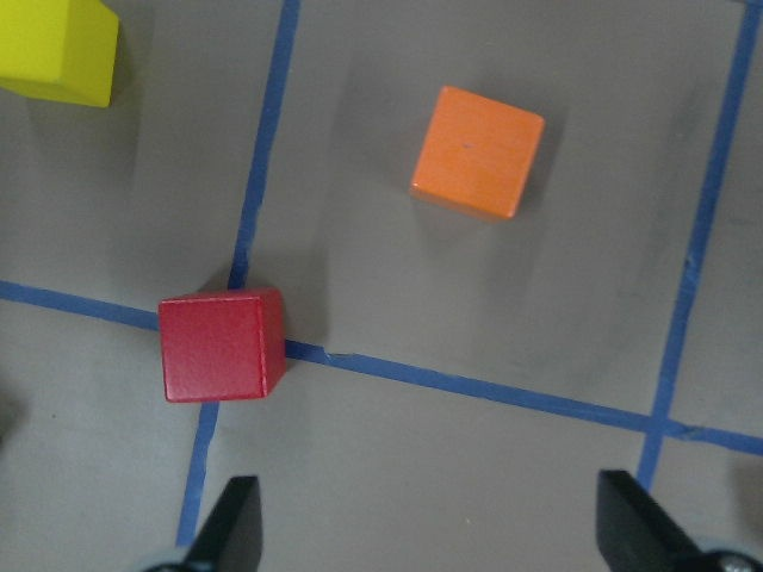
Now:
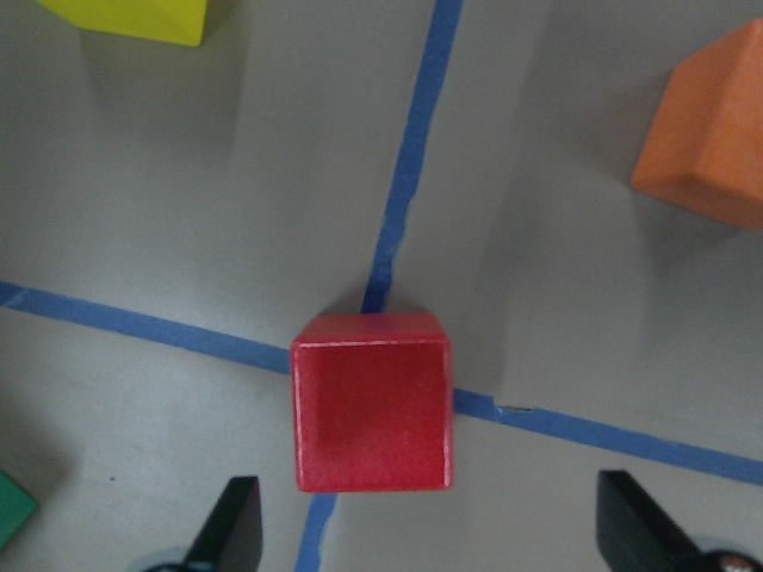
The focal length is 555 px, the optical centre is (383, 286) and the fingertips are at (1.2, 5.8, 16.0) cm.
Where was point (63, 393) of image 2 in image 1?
[18, 355]
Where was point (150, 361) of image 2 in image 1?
[79, 329]
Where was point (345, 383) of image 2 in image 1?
[194, 328]
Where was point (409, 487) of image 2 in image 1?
[237, 397]
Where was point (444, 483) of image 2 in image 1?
[263, 394]
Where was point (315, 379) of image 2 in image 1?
[174, 326]
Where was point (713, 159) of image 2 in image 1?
[421, 175]
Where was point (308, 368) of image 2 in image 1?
[169, 319]
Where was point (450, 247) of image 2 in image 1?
[287, 241]
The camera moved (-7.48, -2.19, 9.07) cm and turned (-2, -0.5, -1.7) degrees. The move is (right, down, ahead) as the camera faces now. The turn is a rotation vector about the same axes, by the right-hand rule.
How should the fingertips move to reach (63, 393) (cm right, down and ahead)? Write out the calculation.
Match in image 1: (18, 355)
Lens distortion: small
Corrected for the turn = (18, 355) rotated by (2, 0.5, 1.7) degrees = (25, 324)
Shift in y = 324 − 393 = -69 px
Pixels from centre = 324 − 286 = 38 px
Depth = (focal length × move down − pixels from centre × move ahead) ÷ shift = (555 × (-2.19) − 38 × 9.07) ÷ (-69) = (-1215.45 − 344.66) ÷ (-69) = -1560.11 ÷ (-69) = 22.6 cm
Right of the camera = (x − centre x) × depth ÷ focal length = (63 − 383) × 22.6 ÷ 555 = -13.0 cm
Down from the camera = (y − centre y) × depth ÷ focal length = (393 − 286) × 22.6 ÷ 555 = 4.4 cm
Offset = (right, down, depth) − fingertips = (-13.0, 4.4, 22.6) − (1.2, 5.8, 16.0) = (-14.2, -1.4, 6.6) cm
Between the fingers? no
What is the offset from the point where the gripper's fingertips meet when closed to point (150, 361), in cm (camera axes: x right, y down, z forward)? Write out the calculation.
Match in image 1: (79, 329)
Lens distortion: small
Corrected for the turn = (79, 329) rotated by (2, 0.5, 1.7) degrees = (85, 301)
Shift in x = 85 − 150 = -65 px
Pixels from centre = 85 − 383 = -298 px
Depth = (focal length × move right − pixels from centre × move ahead) ÷ shift = (555 × (-7.48) − (-298) × 9.07) ÷ (-65) = (-4151.4 − (-2702.86)) ÷ (-65) = -1448.54 ÷ (-65) = 22.3 cm
Right of the camera = (x − centre x) × depth ÷ focal length = (150 − 383) × 22.3 ÷ 555 = -9.4 cm
Down from the camera = (y − centre y) × depth ÷ focal length = (361 − 286) × 22.3 ÷ 555 = 3.0 cm
Offset = (right, down, depth) − fingertips = (-9.4, 3.0, 22.3) − (1.2, 5.8, 16.0) = (-10.6, -2.8, 6.3) cm
Between the fingers? no
